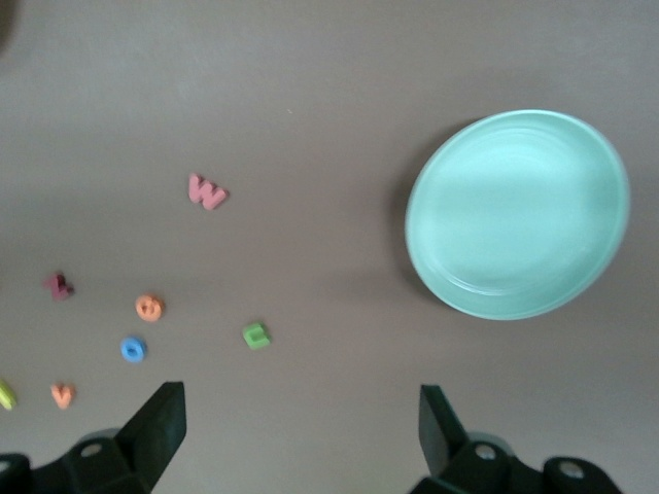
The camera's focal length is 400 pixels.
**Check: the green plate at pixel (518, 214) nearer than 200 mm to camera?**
Nope.

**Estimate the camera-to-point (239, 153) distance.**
377 mm.

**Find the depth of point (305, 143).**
372 mm.

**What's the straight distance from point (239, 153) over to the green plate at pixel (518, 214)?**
274 mm.

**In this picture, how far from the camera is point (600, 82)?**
348 mm.

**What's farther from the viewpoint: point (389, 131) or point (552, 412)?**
Point (552, 412).

